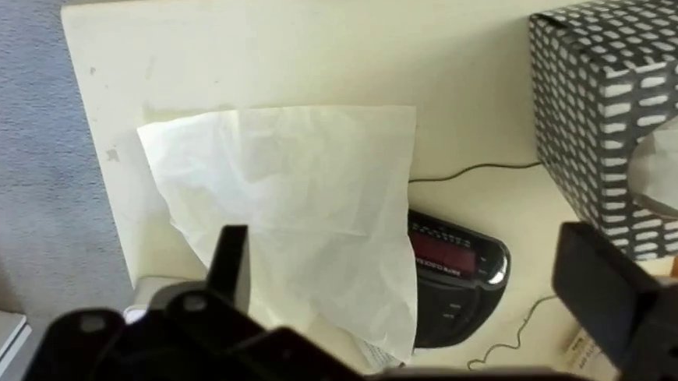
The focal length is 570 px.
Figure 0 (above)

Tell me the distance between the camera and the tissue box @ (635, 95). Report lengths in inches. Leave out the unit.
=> 10.9
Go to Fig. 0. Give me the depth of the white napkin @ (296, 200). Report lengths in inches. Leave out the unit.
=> 17.4
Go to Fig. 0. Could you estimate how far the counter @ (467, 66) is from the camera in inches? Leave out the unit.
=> 15.8
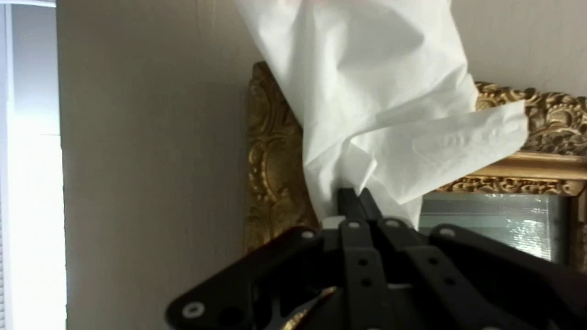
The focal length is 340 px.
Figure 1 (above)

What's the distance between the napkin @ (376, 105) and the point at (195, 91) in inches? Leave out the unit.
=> 4.2
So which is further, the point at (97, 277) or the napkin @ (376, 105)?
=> point at (97, 277)
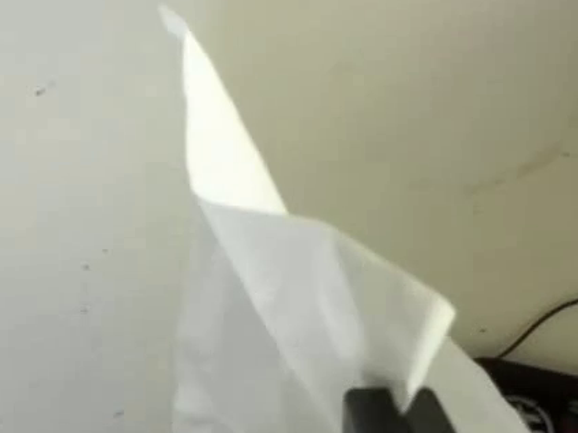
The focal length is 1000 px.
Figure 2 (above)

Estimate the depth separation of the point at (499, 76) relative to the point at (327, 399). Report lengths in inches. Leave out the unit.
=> 5.0
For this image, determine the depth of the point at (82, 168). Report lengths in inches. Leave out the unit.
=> 10.7
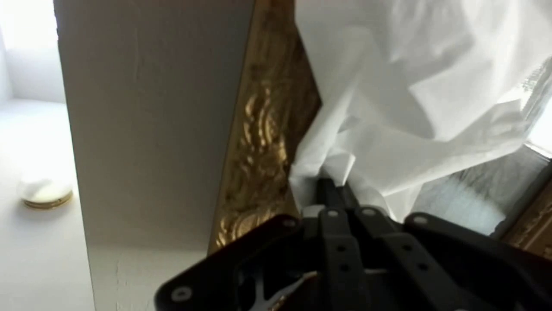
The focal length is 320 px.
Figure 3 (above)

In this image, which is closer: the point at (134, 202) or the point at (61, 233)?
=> point at (134, 202)
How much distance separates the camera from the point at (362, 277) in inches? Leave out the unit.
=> 3.3
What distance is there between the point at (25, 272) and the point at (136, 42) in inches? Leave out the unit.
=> 49.9
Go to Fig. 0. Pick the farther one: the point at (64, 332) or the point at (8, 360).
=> point at (8, 360)
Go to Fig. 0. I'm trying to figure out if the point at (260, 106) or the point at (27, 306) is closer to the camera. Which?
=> point at (260, 106)
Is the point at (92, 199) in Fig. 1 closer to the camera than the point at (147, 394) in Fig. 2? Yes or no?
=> Yes
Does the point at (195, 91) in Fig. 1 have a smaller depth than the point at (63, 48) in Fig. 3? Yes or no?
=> No
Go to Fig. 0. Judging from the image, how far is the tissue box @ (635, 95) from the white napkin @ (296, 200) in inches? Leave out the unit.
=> 9.6
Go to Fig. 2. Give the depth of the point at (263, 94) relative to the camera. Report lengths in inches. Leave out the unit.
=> 10.9
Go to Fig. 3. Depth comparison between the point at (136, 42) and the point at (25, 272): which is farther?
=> point at (25, 272)
